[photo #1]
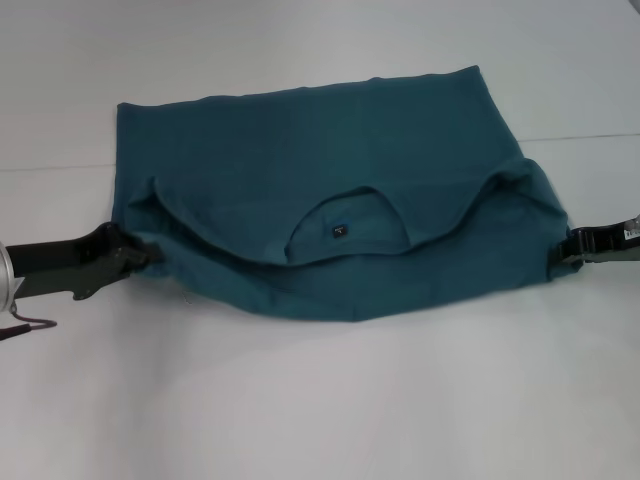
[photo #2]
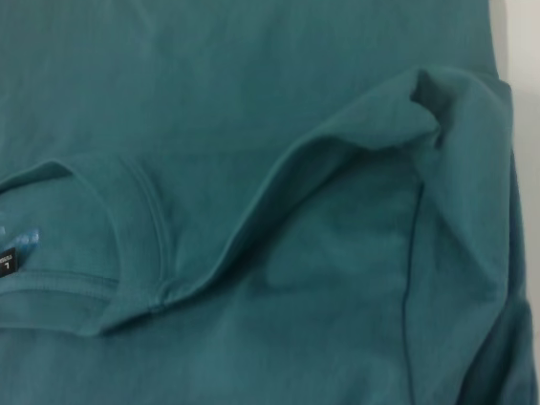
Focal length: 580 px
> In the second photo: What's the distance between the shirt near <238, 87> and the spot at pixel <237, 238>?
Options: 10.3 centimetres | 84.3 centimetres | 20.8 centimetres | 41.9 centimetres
10.3 centimetres
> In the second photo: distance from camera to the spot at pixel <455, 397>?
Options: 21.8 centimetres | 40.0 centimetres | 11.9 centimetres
21.8 centimetres
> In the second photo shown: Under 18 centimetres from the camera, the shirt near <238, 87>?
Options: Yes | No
No
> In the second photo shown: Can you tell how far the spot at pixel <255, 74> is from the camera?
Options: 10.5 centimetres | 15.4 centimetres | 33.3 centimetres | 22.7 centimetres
33.3 centimetres
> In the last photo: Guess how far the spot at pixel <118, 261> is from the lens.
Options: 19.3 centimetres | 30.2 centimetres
30.2 centimetres
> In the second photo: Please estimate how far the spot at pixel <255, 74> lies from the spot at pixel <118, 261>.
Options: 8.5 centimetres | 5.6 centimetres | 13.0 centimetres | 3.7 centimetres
13.0 centimetres
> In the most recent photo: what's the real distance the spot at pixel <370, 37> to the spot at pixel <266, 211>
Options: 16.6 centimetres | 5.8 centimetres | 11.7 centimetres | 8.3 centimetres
11.7 centimetres
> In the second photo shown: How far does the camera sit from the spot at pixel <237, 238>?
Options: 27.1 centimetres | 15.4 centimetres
27.1 centimetres
